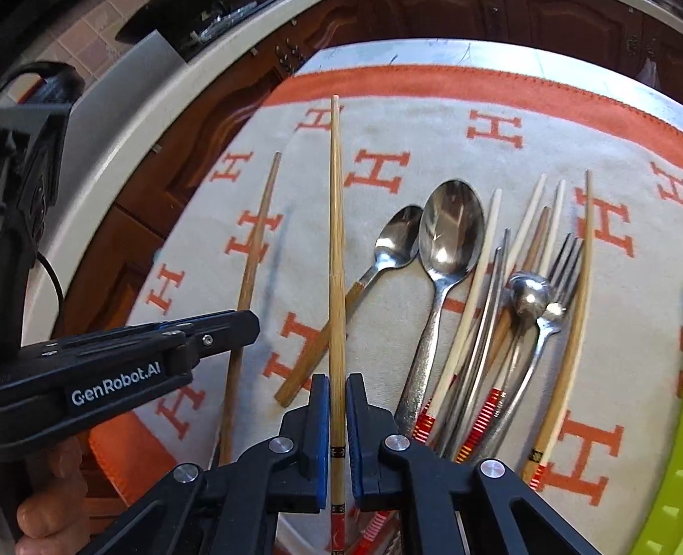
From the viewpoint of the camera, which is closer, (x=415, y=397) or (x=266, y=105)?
(x=415, y=397)

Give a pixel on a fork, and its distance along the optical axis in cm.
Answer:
(559, 285), 14.3 cm

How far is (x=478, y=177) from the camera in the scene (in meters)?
0.20

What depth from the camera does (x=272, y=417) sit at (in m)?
0.17

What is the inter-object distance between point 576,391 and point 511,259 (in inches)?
3.32

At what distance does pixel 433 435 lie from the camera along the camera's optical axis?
0.13m

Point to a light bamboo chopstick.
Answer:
(336, 226)

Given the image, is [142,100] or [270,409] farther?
[142,100]

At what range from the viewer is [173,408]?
20.0 cm

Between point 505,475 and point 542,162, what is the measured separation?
0.21 m

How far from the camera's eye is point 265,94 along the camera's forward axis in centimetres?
46.8

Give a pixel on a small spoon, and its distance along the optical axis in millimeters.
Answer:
[526,292], 143 millimeters

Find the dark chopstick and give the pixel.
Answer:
[252,260]

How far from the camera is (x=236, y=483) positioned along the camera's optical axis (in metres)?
0.06

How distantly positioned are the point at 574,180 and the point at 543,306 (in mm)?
111

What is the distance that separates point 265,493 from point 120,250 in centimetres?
40.7

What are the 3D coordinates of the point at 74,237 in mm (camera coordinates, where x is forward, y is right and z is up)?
(260, -313, 58)

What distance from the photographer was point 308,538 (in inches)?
5.04

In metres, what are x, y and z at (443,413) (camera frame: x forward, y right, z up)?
(0.139, 0.052, -0.068)

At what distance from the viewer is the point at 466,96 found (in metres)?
0.24
